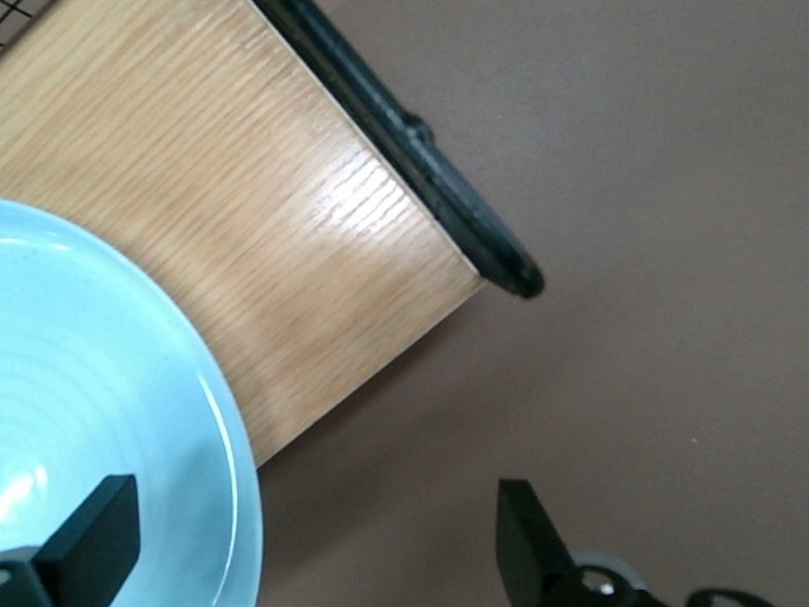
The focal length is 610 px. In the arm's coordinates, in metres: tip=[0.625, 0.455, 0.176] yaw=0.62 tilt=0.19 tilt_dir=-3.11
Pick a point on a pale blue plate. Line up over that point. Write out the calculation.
Pale blue plate: pixel (29, 369)
Where the gripper would land: (394, 376)
Offset right in the image: about -0.096 m
Offset up in the image: about 0.031 m
Image right, in the arm's axes = (cos(yaw), sin(yaw)) = (cos(0.62), sin(0.62)) = (0.814, 0.581)
Image up, in the arm's axes = (-sin(yaw), cos(yaw)) = (-0.581, 0.814)
Move = offset right * image right + offset up * image up = -0.096 * (0.814, 0.581) + 0.031 * (-0.581, 0.814) = (-0.096, -0.031) m
Goal = tip + move = (0.625, 0.455) + (-0.096, -0.031) = (0.529, 0.424) m
Distance to move = sqrt((-0.096)^2 + (-0.031)^2) = 0.101 m
Lined up already (within 0.02 m)? 0.101 >= 0.02, so no
